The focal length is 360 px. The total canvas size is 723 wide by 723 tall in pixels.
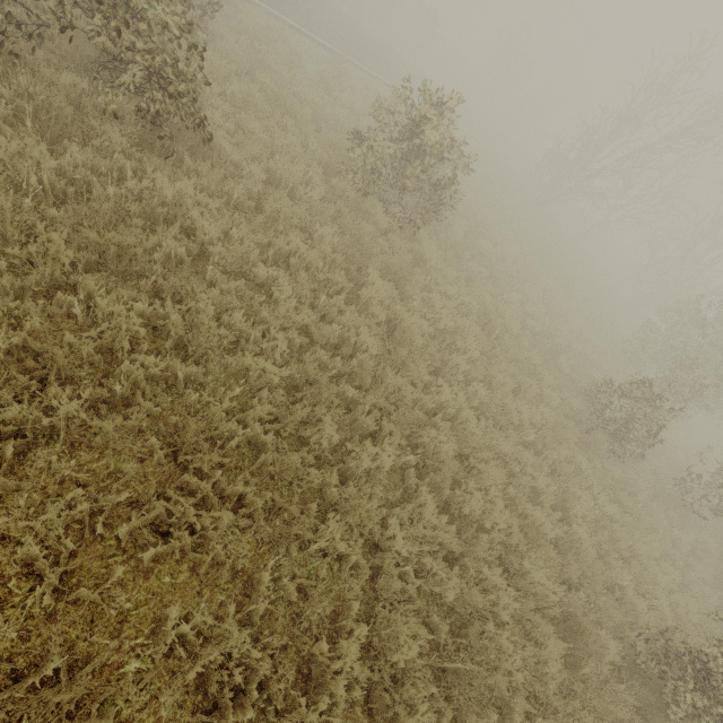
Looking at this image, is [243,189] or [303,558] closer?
[303,558]

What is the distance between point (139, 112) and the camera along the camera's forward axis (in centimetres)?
539

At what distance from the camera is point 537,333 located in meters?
10.9

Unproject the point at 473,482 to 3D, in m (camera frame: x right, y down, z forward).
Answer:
(1.74, 1.88, 5.61)

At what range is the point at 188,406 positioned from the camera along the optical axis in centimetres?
415

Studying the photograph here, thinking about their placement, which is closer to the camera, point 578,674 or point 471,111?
point 578,674

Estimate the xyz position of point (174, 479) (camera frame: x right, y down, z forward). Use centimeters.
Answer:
(-191, 120, 369)

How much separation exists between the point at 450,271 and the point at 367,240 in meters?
2.83

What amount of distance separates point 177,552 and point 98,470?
3.60 feet

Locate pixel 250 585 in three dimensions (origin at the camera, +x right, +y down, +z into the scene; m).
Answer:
(-1.10, 2.23, 3.59)

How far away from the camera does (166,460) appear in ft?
12.3

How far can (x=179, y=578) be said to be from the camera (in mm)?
3291

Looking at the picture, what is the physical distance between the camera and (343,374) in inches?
233

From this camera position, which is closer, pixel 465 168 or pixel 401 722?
pixel 401 722

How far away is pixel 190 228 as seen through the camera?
5562 mm

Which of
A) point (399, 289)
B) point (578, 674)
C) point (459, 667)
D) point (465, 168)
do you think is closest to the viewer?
point (459, 667)

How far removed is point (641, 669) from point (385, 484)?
531 centimetres

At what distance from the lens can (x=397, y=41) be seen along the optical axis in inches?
1043

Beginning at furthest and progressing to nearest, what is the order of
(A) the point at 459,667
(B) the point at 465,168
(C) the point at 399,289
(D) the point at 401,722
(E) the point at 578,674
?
(B) the point at 465,168
(C) the point at 399,289
(E) the point at 578,674
(A) the point at 459,667
(D) the point at 401,722

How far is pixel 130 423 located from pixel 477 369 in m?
6.06

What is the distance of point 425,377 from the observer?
6652 millimetres
